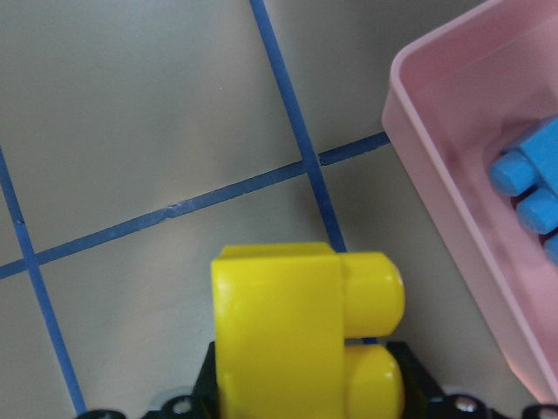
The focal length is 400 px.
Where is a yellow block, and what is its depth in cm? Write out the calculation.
Pixel: (289, 301)
Edge pixels: (216, 331), (391, 331)
Size in the image = 391 − 216 = 175 px
Real size ≈ 5.5 cm
Distance from the camera = focal length × real size / size in the image = 400 × 5.5 / 175 = 12.6 cm
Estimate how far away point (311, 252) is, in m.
0.127
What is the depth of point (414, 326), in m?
0.303
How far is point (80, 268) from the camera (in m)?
0.324
